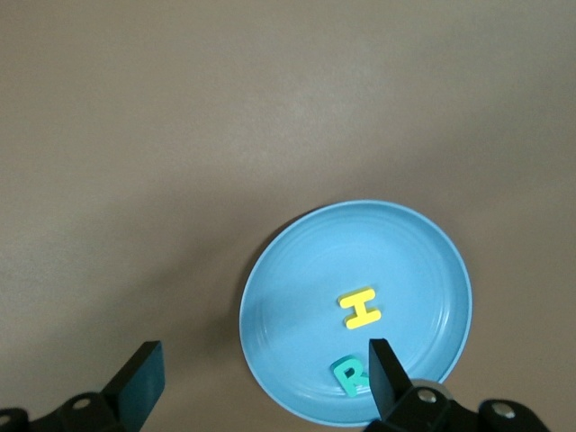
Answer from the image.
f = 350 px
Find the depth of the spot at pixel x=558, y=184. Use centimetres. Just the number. 31.8
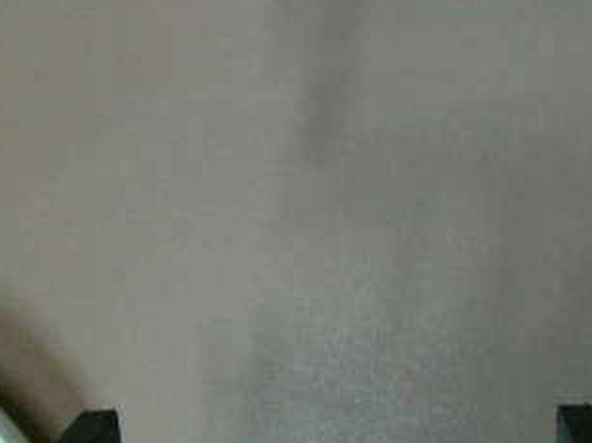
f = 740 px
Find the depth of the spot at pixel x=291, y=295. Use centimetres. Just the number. 25.0
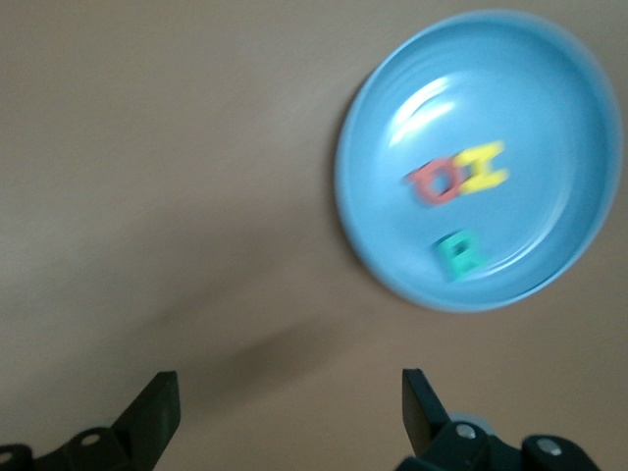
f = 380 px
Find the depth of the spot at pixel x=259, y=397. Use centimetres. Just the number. 29.2
